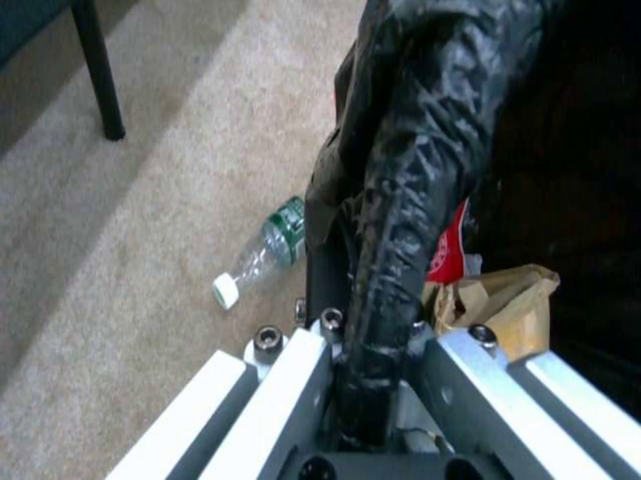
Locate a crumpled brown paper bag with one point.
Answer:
(508, 303)

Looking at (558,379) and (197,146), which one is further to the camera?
(197,146)

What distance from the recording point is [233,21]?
66.0 cm

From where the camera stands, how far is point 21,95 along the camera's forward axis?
45.5 centimetres

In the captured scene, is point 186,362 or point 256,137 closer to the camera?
point 186,362

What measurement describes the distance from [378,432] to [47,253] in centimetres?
45.3

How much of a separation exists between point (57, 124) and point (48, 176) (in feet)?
0.227

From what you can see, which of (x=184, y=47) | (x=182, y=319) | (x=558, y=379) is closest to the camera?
(x=558, y=379)

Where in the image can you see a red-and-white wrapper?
[451, 247]

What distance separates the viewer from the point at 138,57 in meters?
0.546

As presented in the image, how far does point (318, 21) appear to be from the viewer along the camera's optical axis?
0.757 meters

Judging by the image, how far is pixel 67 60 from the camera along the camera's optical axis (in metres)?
0.500

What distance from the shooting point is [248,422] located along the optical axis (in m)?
0.068

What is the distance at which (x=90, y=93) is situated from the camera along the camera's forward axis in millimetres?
491

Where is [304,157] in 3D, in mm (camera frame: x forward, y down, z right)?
(576, -106, -27)

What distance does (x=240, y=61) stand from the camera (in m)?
0.620

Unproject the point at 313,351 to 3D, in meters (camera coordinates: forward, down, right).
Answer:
(0.088, 0.023, -0.002)

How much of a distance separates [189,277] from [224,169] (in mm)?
148

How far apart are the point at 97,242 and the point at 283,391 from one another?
1.412 feet
